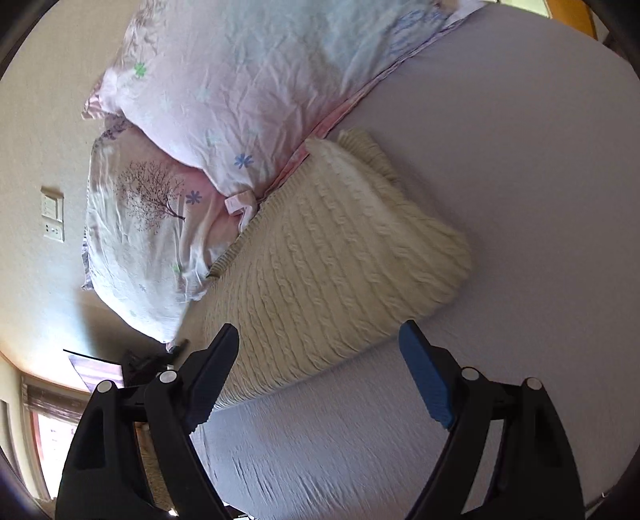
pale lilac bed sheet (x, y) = (500,168)
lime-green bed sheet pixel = Not in the image
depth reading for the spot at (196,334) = 37.7 cm
